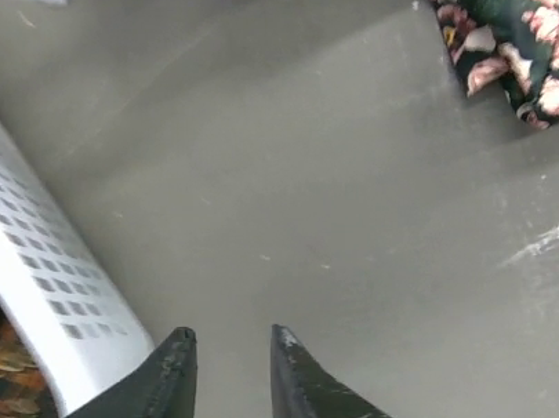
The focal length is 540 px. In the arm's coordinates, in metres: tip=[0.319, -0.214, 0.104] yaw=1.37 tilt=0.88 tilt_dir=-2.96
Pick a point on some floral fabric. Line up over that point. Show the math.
Floral fabric: pixel (519, 22)
Where the gripper would land: (320, 303)
Gap right in the image ≈ 0.072 m
Gap up in the image ≈ 0.098 m
Image right, in the arm's axes = (cos(yaw), sin(yaw)) = (cos(1.37), sin(1.37)) = (0.199, 0.980)
Image up, in the arm's axes = (-sin(yaw), cos(yaw)) = (-0.980, 0.199)
Move = gap right × image right + gap up × image up = 0.072 × (0.199, 0.980) + 0.098 × (-0.980, 0.199) = (-0.082, 0.090) m
Goal = tip + move = (0.319, -0.214) + (-0.082, 0.090) = (0.237, -0.124) m
Length of the move = √((-0.082)² + 0.090²) = 0.122 m
Lined up before moving (within 0.02 m)? 0.122 ≥ 0.02, so no
